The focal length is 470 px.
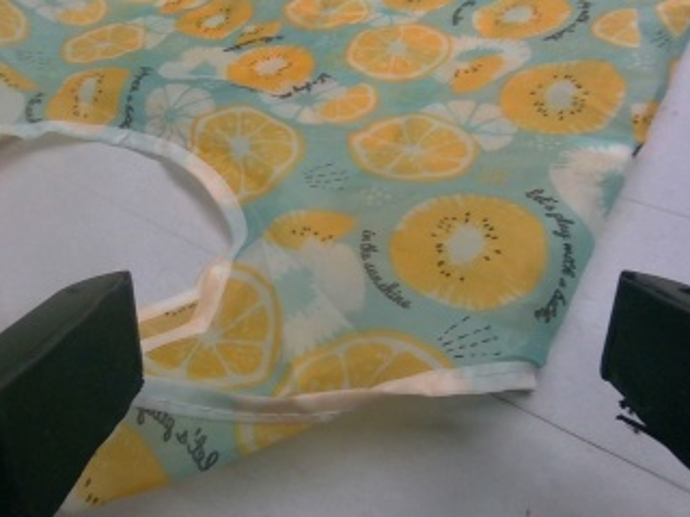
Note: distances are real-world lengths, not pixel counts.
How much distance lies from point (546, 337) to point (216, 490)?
10.2cm

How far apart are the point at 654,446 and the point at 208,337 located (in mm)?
129

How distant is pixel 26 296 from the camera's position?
0.174m

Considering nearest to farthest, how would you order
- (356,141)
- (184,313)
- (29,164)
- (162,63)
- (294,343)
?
(294,343), (184,313), (356,141), (29,164), (162,63)

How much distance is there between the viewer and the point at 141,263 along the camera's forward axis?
17.8 centimetres

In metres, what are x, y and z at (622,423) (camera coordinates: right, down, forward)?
(0.077, 0.046, 0.133)

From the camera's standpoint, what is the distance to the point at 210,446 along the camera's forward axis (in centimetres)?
10.4

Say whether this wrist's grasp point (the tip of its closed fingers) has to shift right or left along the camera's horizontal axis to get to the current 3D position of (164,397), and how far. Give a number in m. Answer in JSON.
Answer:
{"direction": "left", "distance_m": 0.046}

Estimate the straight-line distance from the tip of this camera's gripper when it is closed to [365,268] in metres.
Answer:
0.034

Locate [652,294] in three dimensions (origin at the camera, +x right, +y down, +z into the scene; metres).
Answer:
(0.052, 0.006, 0.081)

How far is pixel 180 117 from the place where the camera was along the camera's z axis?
0.199 metres

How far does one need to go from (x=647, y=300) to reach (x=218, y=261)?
0.122m

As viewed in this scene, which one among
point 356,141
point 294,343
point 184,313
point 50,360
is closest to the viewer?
point 50,360

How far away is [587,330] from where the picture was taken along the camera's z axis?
0.490 ft

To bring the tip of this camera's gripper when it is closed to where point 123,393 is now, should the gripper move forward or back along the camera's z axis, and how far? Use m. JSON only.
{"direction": "back", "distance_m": 0.032}

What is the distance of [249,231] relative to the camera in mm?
165

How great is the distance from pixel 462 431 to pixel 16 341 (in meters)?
0.112

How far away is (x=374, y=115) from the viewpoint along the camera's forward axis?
0.671ft

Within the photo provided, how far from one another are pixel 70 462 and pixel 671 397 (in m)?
0.093

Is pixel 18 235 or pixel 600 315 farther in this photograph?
pixel 18 235

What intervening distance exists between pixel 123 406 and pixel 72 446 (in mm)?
15

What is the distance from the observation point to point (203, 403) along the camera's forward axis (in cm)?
10.5

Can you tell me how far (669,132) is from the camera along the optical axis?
195 millimetres

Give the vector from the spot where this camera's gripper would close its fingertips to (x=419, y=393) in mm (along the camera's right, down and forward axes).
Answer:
(13, 26, 0)

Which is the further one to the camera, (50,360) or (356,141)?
(356,141)

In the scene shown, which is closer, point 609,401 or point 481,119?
point 609,401

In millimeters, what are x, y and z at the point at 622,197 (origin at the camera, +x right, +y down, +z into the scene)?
(103, -23, 178)
